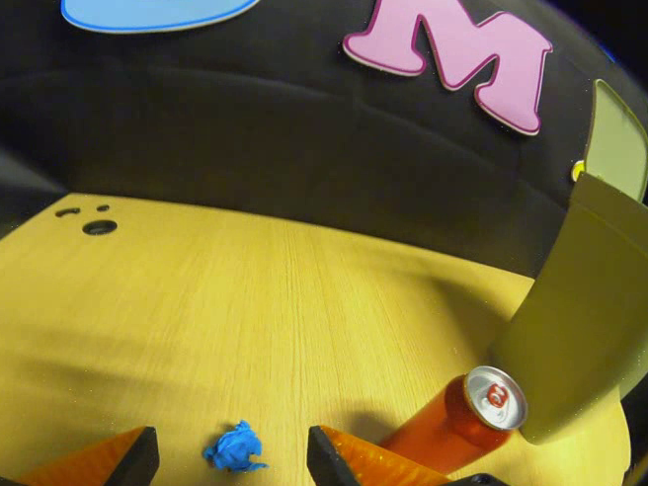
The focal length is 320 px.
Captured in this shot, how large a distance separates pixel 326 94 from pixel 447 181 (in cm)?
25.2

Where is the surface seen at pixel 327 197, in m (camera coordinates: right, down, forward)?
(0.009, -0.087, 0.527)

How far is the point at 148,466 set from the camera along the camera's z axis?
9.3cm

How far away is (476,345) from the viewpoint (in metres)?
0.397

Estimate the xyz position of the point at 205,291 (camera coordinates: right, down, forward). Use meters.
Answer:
(-0.131, 0.061, 0.332)

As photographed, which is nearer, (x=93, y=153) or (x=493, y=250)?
(x=93, y=153)

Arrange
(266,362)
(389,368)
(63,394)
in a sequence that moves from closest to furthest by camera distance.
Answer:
(63,394) < (266,362) < (389,368)

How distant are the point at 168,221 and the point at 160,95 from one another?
23.3cm

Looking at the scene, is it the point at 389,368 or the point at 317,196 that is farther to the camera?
the point at 317,196

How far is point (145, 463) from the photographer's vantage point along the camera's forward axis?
0.090 meters

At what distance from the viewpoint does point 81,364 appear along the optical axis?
0.185 m

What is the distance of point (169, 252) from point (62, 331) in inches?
7.72

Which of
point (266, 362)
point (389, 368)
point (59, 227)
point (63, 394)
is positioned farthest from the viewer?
point (59, 227)

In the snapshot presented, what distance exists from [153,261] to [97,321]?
13.4cm

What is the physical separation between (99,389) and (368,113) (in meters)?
0.495

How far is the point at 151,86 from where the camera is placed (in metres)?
0.355

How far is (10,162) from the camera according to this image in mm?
339

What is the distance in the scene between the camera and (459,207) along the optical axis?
0.546 meters

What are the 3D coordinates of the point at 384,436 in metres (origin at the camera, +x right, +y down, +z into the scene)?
(0.066, 0.179, 0.223)

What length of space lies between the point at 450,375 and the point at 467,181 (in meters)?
0.357

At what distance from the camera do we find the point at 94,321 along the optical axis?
23.4 centimetres

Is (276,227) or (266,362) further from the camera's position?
(276,227)

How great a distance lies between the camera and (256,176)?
48.6 centimetres
